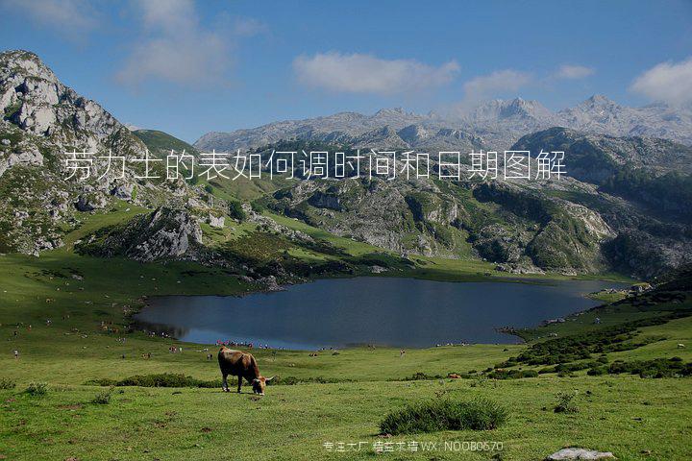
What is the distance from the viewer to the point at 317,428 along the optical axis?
79.2ft

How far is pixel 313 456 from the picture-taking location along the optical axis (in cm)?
1783

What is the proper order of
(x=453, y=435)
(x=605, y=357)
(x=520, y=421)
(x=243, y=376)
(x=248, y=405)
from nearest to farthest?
1. (x=453, y=435)
2. (x=520, y=421)
3. (x=248, y=405)
4. (x=243, y=376)
5. (x=605, y=357)

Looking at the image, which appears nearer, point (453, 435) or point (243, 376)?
point (453, 435)

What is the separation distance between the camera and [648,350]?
5084 cm

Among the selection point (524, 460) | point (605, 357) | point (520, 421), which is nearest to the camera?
point (524, 460)

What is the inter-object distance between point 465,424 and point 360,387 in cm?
2036

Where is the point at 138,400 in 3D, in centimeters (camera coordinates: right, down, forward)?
(-1377, 1134, 3033)

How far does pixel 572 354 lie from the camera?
190 feet

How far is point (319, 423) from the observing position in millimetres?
25500

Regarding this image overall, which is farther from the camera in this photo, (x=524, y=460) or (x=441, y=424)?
(x=441, y=424)

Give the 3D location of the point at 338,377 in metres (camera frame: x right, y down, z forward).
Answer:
(-0.93, 19.13, 59.16)

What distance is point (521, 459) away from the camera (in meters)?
15.4

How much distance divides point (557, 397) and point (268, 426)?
1854cm

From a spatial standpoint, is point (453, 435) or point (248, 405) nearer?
point (453, 435)

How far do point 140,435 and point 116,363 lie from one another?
188ft

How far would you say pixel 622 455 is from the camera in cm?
1528

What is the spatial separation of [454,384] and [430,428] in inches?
804

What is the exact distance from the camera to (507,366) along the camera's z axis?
58.8m

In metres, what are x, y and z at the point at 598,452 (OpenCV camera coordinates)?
(8.48, 7.48, 15.34)

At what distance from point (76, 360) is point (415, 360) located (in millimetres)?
57211

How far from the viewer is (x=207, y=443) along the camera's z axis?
72.8ft

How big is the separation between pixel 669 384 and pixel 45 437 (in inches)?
1484
